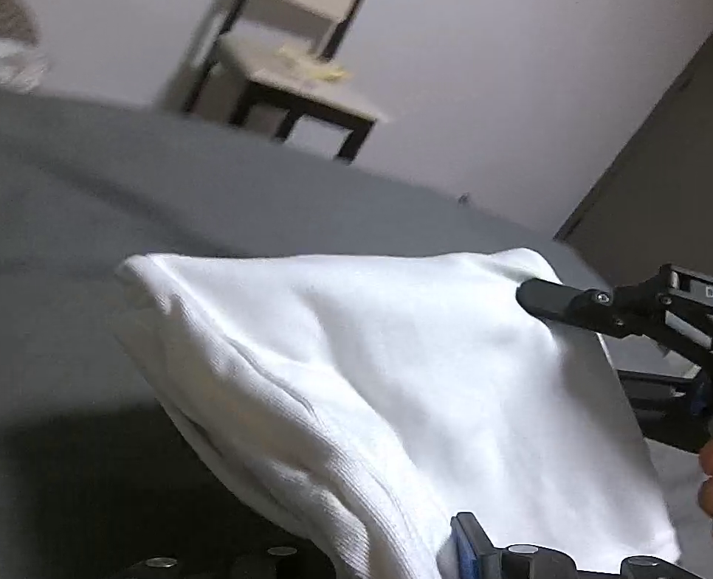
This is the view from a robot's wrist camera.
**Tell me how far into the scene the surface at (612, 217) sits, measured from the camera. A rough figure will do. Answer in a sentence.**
I'd say 2.5 m.

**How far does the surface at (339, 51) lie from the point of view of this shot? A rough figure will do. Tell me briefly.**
About 1.7 m from the camera.

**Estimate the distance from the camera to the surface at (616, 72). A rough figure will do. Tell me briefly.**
Roughly 2.2 m.

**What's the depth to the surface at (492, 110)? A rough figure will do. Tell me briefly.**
Looks like 2.1 m.

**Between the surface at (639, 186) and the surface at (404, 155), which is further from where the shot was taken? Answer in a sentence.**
The surface at (639, 186) is deeper.

